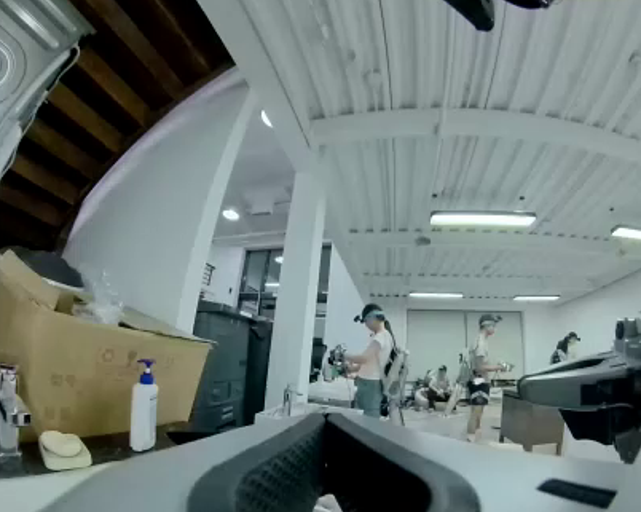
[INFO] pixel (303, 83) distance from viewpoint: 1.7 meters
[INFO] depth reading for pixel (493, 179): 2.2 meters
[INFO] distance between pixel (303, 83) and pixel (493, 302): 4.8 meters
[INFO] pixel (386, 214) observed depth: 3.1 meters
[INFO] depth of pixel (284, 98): 1.5 meters
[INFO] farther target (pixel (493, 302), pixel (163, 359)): Pixel (493, 302)
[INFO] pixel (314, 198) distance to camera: 2.0 meters
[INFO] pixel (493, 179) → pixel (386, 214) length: 1.3 meters
